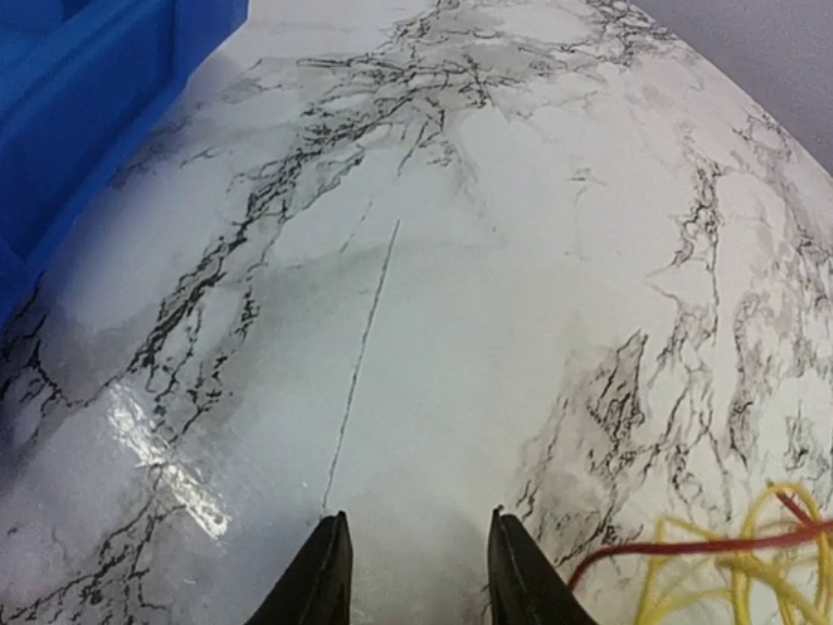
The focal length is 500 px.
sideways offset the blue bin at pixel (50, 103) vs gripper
left: 0.070 meters
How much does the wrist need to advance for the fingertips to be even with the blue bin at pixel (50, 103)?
0.018 meters
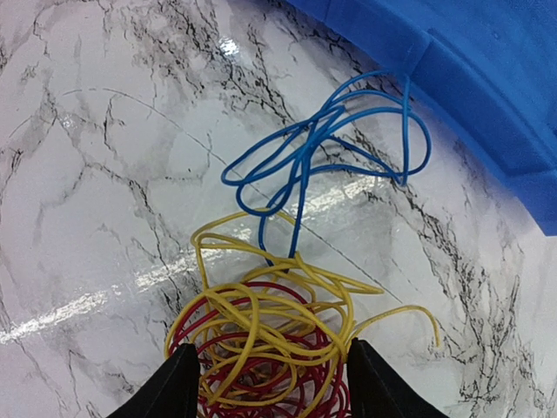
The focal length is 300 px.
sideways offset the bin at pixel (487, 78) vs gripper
right: 0.077 meters
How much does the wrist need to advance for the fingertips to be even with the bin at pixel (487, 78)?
0.032 meters
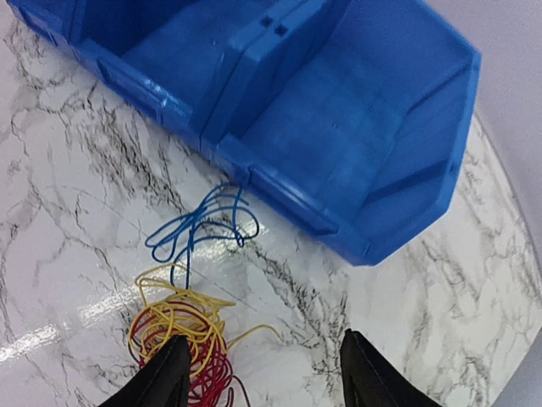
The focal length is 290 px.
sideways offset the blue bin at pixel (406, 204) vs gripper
right: 0.098 meters
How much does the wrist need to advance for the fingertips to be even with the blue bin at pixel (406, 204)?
0.103 meters
